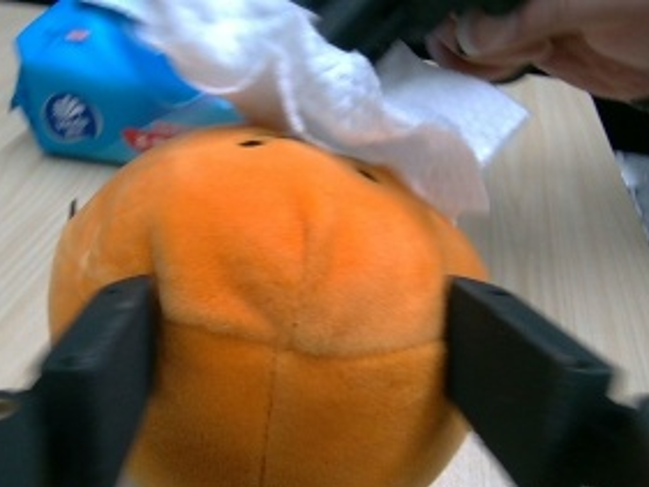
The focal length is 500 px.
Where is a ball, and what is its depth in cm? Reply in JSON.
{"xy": [285, 347], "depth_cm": 8.5}
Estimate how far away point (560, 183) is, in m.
0.30
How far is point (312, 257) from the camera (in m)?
0.09
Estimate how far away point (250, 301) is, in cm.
8.6
